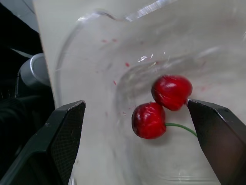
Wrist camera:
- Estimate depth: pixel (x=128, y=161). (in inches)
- Roughly 5.9 inches from the viewpoint.
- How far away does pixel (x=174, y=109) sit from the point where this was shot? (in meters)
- Its depth is about 0.128 meters.
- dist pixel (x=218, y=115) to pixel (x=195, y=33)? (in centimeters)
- 10.1 centimeters or so.
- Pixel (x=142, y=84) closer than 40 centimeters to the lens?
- Yes
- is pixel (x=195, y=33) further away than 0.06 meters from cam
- Yes
